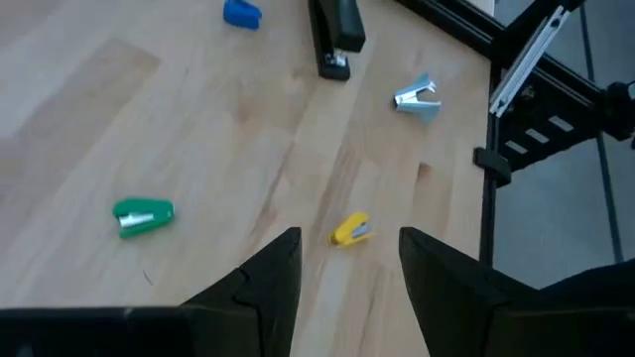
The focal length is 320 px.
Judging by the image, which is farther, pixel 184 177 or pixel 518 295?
pixel 184 177

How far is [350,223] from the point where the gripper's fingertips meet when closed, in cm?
17.6

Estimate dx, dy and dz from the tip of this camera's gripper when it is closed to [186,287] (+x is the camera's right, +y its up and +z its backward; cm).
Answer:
(-10.8, -5.8, -12.4)

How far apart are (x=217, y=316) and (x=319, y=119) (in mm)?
306

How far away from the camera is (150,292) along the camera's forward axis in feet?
0.736

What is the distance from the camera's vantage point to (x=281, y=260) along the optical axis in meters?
0.079

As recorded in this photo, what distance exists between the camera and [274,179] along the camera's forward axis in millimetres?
291

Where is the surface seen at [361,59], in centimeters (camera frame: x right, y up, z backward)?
(5.1, 14.9, -39.2)

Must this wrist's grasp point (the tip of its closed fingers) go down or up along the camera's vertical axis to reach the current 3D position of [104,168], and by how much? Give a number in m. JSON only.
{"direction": "up", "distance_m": 0.030}

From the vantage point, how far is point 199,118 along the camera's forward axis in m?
0.287

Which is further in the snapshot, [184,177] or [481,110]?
[481,110]

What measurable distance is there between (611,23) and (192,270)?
12.941ft

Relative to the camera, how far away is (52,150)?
9.27 inches

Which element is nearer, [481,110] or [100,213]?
[100,213]

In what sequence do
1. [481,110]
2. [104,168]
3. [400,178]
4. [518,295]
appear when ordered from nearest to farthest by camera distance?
[518,295] < [104,168] < [400,178] < [481,110]

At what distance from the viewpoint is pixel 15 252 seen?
206 mm

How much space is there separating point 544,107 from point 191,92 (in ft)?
1.795

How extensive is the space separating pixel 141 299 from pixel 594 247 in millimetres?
2235

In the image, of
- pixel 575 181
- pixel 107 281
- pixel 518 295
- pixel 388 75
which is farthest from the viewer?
pixel 575 181

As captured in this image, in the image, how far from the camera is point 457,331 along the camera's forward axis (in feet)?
0.229

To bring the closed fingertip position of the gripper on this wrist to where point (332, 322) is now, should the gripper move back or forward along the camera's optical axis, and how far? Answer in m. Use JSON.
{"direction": "forward", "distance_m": 0.152}

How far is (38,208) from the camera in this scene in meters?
0.219

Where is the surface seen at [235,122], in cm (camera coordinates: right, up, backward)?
(-7.9, 5.5, -29.9)

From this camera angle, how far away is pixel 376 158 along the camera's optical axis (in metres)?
0.343

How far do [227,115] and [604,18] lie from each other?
150.71 inches

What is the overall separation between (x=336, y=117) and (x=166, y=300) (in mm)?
231

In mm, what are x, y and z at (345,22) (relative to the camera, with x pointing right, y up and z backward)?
(26, 163, -326)
